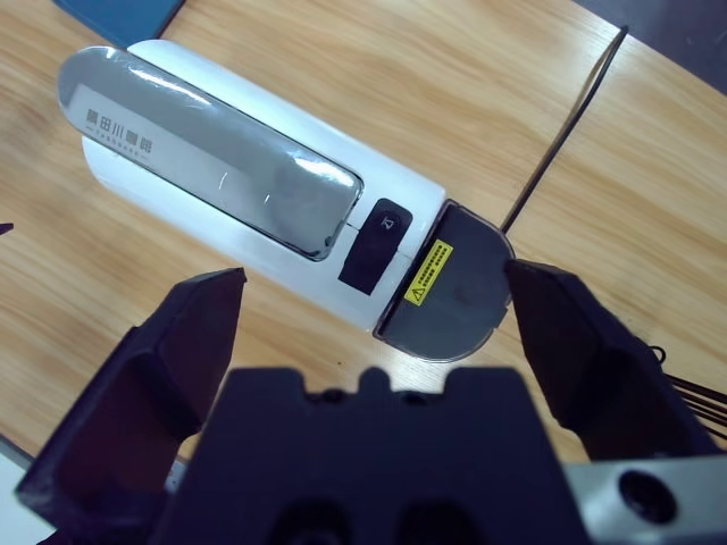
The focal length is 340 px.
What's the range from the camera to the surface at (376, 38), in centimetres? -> I'd estimate 38.4 centimetres.
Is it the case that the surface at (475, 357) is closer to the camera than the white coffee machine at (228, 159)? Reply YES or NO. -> NO
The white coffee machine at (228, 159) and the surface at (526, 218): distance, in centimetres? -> It's about 32.9 centimetres.
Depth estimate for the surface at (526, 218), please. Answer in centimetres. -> It's about 38.6 centimetres away.
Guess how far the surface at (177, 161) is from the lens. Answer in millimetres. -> Roughly 173 millimetres.
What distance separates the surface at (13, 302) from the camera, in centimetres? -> Estimated at 40.5 centimetres.
